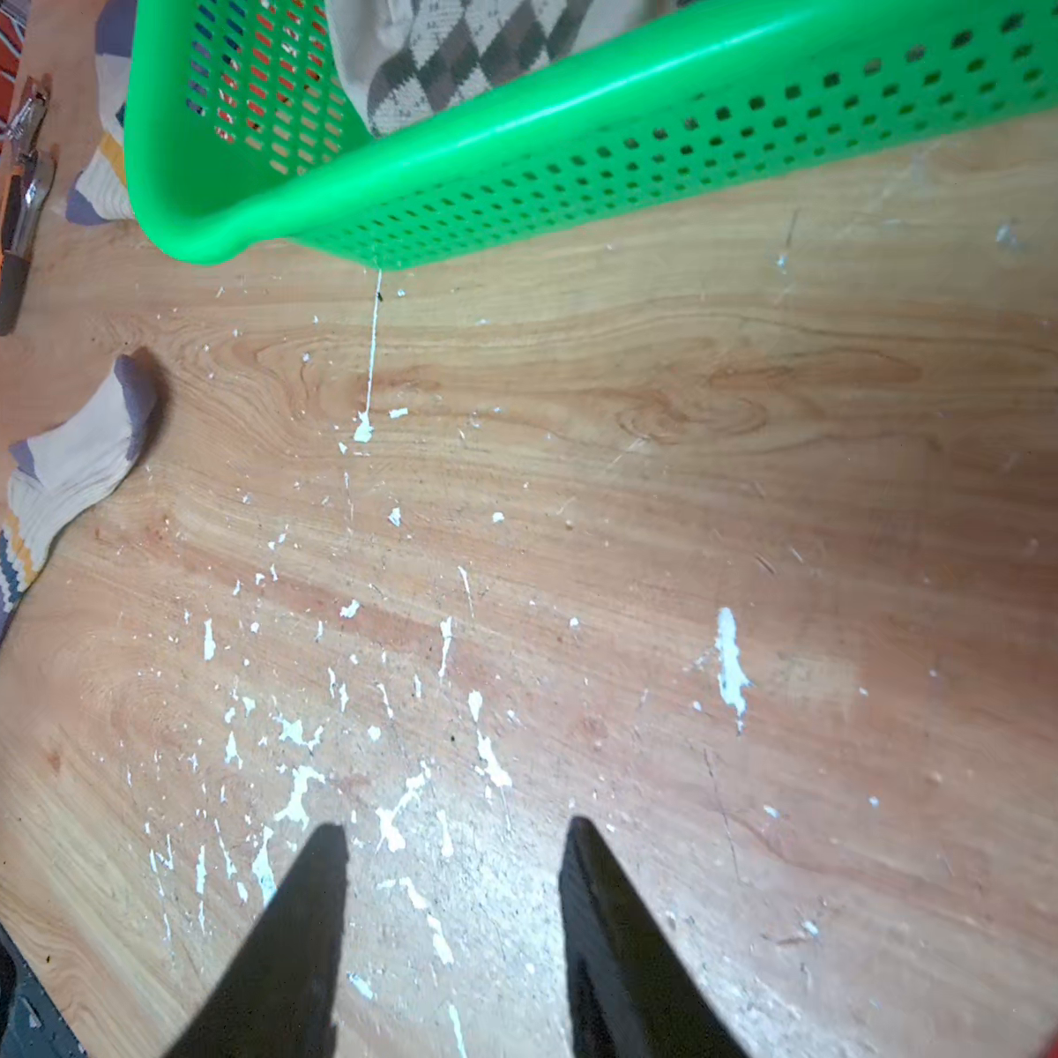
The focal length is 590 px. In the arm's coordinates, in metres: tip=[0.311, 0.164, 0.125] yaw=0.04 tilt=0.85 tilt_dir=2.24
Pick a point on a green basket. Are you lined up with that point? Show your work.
Green basket: pixel (776, 63)
Going straight down, the gripper lands at: (653, 752)
Offset right in the image ~ 0.053 m
Offset up in the image ~ 0.125 m
Image right, in the arm's axes = (cos(yaw), sin(yaw)) = (cos(0.04), sin(0.04)) = (0.999, 0.040)
Image up, in the arm's axes = (-sin(yaw), cos(yaw)) = (-0.040, 0.999)
Move = offset right * image right + offset up * image up = 0.053 * (0.999, 0.040) + 0.125 * (-0.040, 0.999) = (0.048, 0.127) m
Target = tip + move = (0.311, 0.164) + (0.048, 0.127) = (0.359, 0.291) m
Distance to move = sqrt(0.048**2 + 0.127**2) = 0.136 m
Lined up (within 0.02 m)? 0.136 >= 0.02, so no
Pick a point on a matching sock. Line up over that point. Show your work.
Matching sock: pixel (77, 460)
Going straight down, the gripper lands at: (653, 752)
Offset right in the image ~ -0.375 m
Offset up in the image ~ 0.140 m
Image right, in the arm's axes = (cos(yaw), sin(yaw)) = (cos(0.04), sin(0.04)) = (0.999, 0.040)
Image up, in the arm's axes = (-sin(yaw), cos(yaw)) = (-0.040, 0.999)
Move = offset right * image right + offset up * image up = -0.375 * (0.999, 0.040) + 0.140 * (-0.040, 0.999) = (-0.380, 0.125) m
Target = tip + move = (0.311, 0.164) + (-0.380, 0.125) = (-0.069, 0.289) m
Distance to move = sqrt((-0.380)**2 + 0.125**2) = 0.400 m
Lined up before the move (within 0.02 m)? 0.400 >= 0.02, so no
